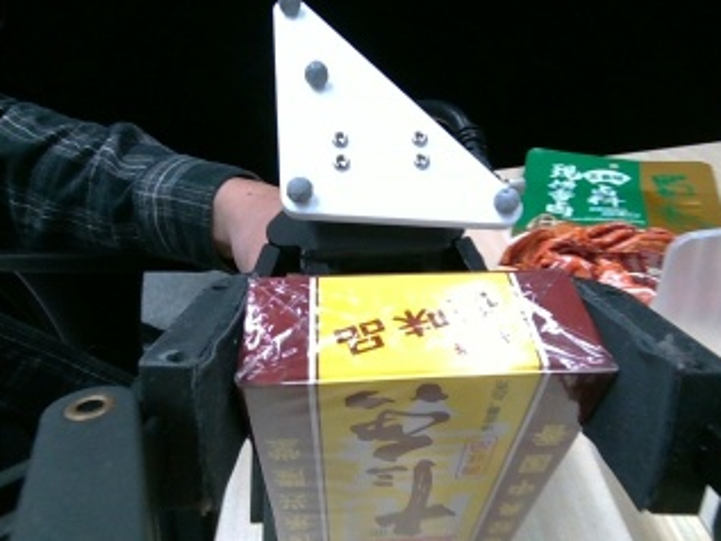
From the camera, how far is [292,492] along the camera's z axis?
9.9cm

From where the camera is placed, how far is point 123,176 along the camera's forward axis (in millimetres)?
306

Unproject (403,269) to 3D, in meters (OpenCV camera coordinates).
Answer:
(0.016, 0.000, 0.184)

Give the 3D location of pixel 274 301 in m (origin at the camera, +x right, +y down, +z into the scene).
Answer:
(-0.015, 0.005, 0.087)

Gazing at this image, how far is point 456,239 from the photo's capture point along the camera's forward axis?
18.4 cm

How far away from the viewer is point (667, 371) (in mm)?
69

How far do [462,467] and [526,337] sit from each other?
3.1cm

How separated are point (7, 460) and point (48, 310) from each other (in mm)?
166

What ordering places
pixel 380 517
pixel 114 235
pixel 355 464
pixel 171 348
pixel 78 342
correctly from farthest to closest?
1. pixel 78 342
2. pixel 114 235
3. pixel 380 517
4. pixel 355 464
5. pixel 171 348

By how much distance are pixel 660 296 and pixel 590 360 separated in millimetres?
191

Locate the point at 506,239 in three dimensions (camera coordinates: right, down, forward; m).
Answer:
(0.121, -0.026, 0.410)

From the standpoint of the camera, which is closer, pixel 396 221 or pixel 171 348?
pixel 171 348

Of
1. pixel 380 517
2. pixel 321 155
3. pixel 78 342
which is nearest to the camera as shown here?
pixel 380 517

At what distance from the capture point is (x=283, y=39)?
14.5 cm

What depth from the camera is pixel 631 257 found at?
0.349 metres

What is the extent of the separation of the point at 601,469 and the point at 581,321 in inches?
7.43

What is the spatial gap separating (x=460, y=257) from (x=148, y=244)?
0.701ft

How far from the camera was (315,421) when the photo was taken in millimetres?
82

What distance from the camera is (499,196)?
0.145 metres

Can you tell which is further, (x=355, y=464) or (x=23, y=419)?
(x=23, y=419)

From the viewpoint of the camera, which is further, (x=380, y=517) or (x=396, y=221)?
(x=396, y=221)

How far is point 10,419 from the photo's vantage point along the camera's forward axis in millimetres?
346

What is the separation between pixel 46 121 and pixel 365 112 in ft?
0.917
